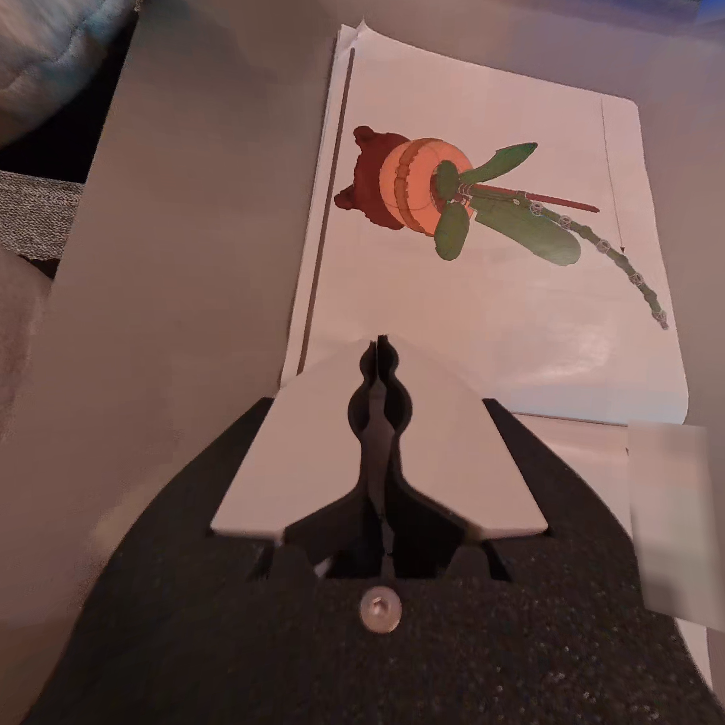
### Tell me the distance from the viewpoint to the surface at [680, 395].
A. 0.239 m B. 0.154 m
B. 0.154 m

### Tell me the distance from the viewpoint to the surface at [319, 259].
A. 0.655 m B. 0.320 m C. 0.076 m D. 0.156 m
D. 0.156 m

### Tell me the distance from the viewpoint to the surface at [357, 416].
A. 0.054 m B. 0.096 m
B. 0.096 m

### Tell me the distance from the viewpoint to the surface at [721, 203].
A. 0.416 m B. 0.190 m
B. 0.190 m

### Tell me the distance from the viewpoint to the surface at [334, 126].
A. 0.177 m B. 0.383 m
A. 0.177 m

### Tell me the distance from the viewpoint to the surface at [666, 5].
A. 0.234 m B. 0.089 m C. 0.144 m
A. 0.234 m

